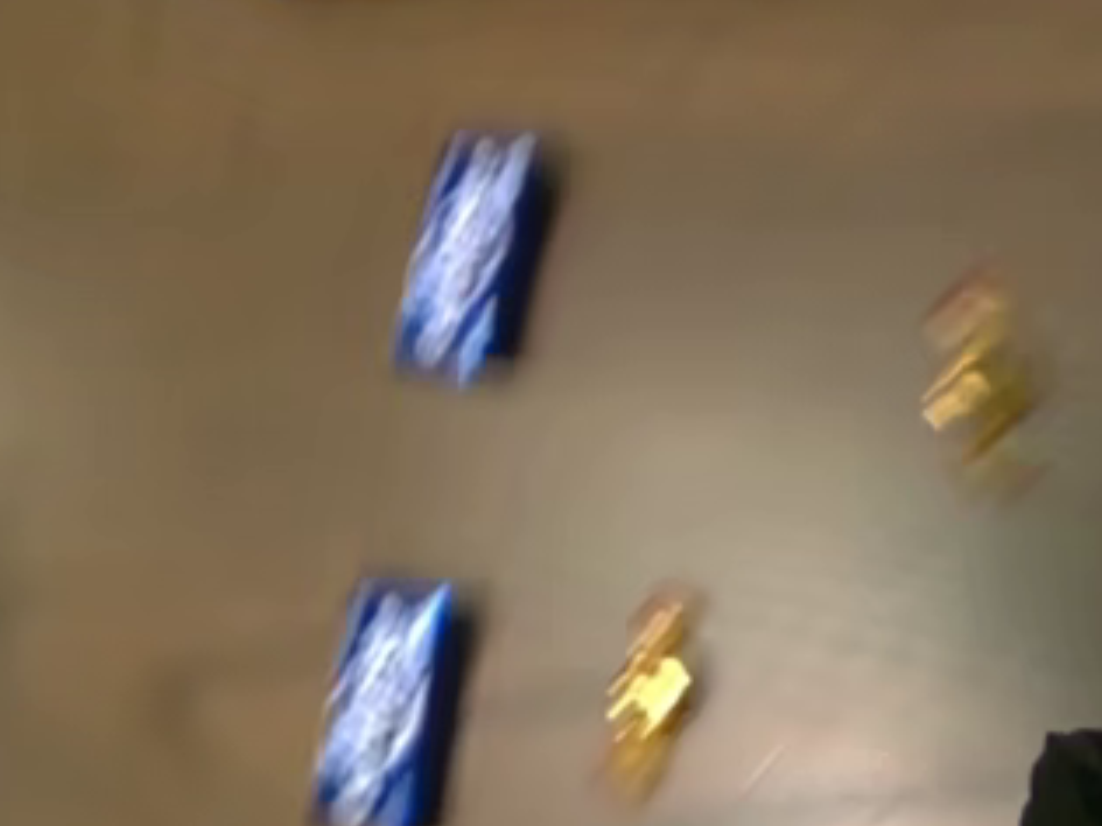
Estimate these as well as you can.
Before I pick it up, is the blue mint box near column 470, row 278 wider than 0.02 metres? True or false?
true
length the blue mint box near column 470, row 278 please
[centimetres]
It comes to about 8.0 centimetres.
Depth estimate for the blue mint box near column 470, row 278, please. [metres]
The depth is 0.363 metres.
